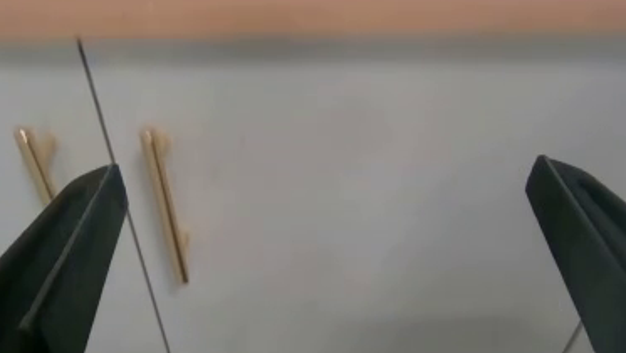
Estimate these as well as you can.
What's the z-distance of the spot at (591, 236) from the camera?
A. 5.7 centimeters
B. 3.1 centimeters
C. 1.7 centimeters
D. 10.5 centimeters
D
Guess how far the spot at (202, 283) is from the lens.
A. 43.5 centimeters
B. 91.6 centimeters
A
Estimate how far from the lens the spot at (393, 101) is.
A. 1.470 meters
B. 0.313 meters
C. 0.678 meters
B
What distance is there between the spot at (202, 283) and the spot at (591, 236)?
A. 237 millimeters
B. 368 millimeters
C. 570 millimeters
B
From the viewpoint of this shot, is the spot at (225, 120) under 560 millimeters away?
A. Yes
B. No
A
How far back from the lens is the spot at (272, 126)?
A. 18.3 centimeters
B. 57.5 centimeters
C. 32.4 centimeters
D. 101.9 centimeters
C
